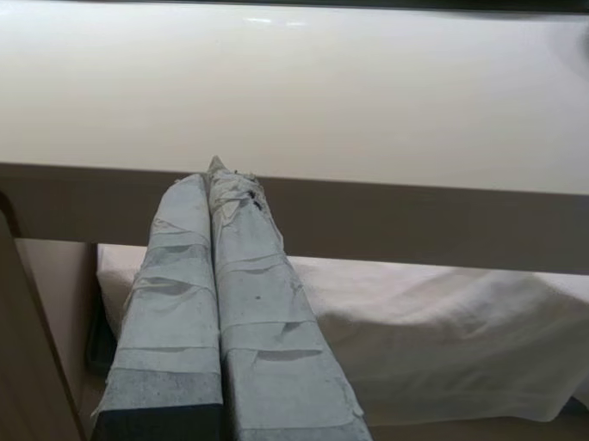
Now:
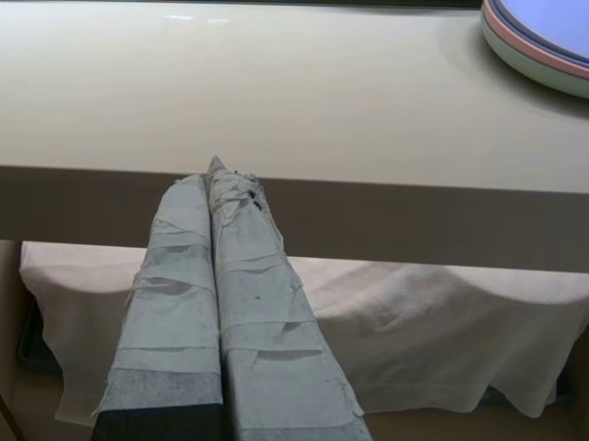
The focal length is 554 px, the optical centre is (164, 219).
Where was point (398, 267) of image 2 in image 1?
[483, 274]
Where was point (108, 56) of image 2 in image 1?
[215, 58]
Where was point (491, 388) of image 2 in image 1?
[572, 398]
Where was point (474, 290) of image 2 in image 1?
[566, 298]
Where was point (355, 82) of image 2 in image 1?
[473, 87]
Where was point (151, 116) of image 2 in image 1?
[274, 119]
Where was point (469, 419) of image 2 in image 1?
[549, 428]
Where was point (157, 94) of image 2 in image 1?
[274, 97]
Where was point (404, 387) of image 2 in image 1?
[482, 395]
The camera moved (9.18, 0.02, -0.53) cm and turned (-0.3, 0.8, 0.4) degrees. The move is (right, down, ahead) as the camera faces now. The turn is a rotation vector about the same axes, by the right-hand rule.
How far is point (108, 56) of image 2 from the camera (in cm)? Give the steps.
Same point in image 1: (215, 58)
Lens distortion: small
Corrected for the turn = (215, 58) rotated by (0.3, -0.8, -0.4) degrees = (206, 55)
Shift in x = 206 - 108 = 98 px
Pixels from centre = 206 - 164 = 42 px
Depth = (focal length × move right - pixels from centre × move ahead) / shift = (554 × 9.18 - 42 × (-0.53)) / 98 = (5085.72 - (-22.26)) / 98 = 5107.98 / 98 = 52.1 cm
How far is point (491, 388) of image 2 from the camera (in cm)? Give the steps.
Same point in image 1: (572, 398)
Lens distortion: small
Corrected for the turn = (572, 398) rotated by (0.3, -0.8, -0.4) degrees = (561, 390)
Shift in x = 561 - 491 = 70 px
Pixels from centre = 561 - 164 = 397 px
Depth = (focal length × move right - pixels from centre × move ahead) / shift = (554 × 9.18 - 397 × (-0.53)) / 70 = (5085.72 - (-210.41)) / 70 = 5296.13 / 70 = 75.7 cm
